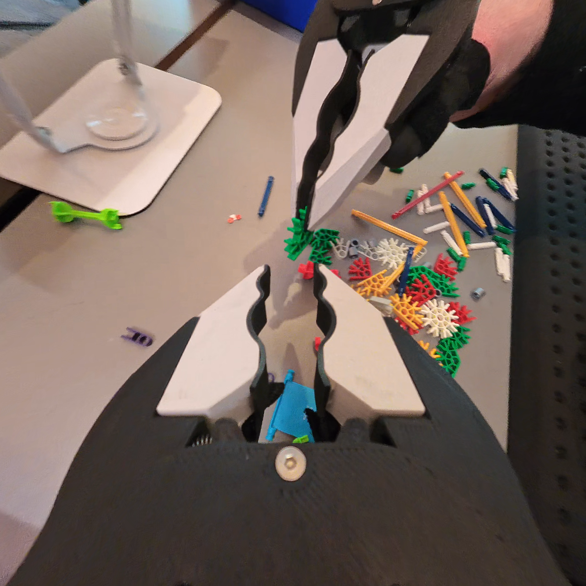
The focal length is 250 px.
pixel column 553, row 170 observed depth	31.8 centimeters
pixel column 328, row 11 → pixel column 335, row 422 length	27.0 centimeters
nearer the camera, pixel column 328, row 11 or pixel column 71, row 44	pixel column 328, row 11
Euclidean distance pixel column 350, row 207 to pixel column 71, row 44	44.2 centimeters
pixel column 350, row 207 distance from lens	28.8 centimeters
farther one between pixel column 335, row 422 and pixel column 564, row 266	pixel column 564, row 266
